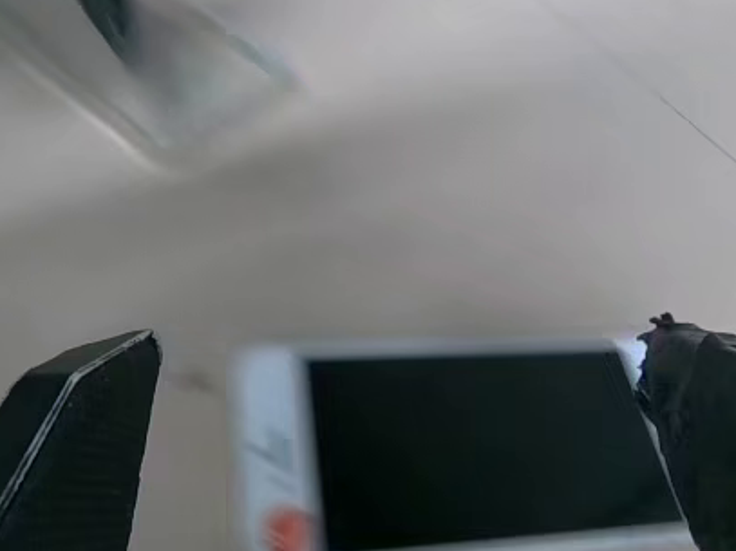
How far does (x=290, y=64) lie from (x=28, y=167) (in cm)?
9.5

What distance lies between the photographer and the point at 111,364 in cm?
8.2

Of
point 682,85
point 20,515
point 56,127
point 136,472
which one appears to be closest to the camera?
point 20,515

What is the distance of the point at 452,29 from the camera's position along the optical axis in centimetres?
27.7

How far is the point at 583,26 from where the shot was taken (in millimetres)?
294

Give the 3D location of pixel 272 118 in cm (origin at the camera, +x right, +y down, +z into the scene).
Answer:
(-3.1, -5.1, 23.0)

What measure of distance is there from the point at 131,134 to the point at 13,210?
0.144 ft

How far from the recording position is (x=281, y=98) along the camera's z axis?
0.776ft

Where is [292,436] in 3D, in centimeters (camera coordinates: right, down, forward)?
(-1.8, 3.8, 16.7)

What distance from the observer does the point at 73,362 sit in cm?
7.9

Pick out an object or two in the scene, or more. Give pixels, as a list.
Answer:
- smartphone (467,448)

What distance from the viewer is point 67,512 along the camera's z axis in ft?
0.22

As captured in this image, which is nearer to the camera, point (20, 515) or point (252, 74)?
point (20, 515)

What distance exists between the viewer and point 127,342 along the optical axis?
91 millimetres

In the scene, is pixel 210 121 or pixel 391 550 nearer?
pixel 391 550

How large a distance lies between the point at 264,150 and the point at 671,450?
15.9 cm

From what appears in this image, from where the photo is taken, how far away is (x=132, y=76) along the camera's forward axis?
23.0 centimetres
